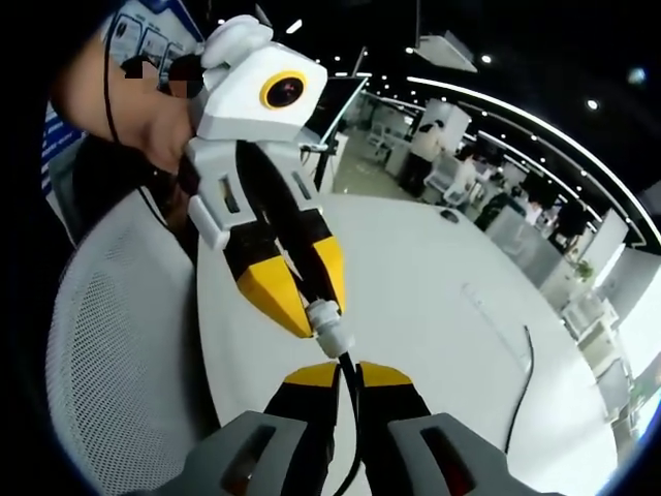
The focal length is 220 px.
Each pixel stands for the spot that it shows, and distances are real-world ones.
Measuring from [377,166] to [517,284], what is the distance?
13.015 feet

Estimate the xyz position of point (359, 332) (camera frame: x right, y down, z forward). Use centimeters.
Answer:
(3.0, 11.7, 32.4)

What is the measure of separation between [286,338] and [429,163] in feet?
10.994

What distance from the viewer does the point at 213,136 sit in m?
0.095

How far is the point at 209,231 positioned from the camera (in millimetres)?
92

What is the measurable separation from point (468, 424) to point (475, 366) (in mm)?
125

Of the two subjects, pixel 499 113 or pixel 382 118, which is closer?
pixel 499 113

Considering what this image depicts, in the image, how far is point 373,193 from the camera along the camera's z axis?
2.888m

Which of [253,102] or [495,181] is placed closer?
[253,102]

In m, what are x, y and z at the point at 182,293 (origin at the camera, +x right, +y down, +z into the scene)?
(-0.244, 0.058, 0.269)

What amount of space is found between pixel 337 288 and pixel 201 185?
95 mm

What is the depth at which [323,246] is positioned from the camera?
133 millimetres

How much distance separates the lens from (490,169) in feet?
8.954

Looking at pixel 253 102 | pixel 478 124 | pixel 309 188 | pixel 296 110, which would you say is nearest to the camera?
pixel 253 102

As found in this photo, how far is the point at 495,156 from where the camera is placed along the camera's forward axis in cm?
251.4

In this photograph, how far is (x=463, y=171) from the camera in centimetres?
238.1

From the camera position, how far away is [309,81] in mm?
99
